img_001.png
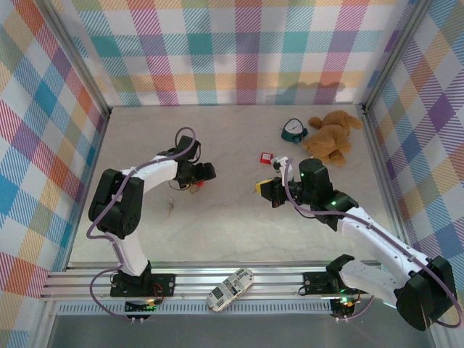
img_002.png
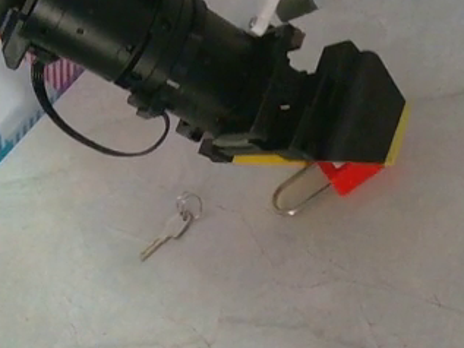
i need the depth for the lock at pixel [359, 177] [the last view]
369 millimeters

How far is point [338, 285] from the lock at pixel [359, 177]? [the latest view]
73 millimeters

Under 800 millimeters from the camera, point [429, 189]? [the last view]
yes

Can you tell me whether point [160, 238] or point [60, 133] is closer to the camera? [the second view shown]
point [160, 238]

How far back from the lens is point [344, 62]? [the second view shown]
288 millimeters

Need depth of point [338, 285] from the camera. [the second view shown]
340 millimeters

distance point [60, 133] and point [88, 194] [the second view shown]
127 millimeters

